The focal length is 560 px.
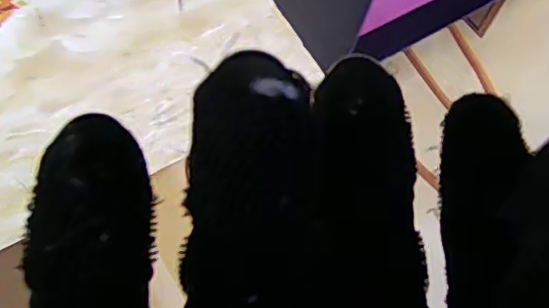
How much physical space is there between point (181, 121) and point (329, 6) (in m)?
0.22

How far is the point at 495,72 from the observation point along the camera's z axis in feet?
1.92

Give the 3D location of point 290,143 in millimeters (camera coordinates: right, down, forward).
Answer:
(3, -2, 84)

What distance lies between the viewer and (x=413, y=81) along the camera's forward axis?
1.902ft

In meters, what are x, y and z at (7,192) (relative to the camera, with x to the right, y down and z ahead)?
(-0.154, 0.022, 0.375)

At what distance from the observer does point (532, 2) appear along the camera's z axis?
0.62 metres

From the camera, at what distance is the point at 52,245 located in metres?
0.10

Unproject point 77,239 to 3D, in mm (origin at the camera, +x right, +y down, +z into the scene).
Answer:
(-31, 14, 101)

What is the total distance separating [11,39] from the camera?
0.811 ft

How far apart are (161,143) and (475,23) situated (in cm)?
38.1

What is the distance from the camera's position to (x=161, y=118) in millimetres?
397

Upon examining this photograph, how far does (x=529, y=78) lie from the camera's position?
0.58 metres

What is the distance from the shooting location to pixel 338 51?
9.35 inches

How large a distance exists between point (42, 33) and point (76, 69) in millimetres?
40

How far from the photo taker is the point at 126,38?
0.940 ft

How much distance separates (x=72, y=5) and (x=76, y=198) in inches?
6.56

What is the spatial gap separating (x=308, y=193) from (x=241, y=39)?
11.03 inches
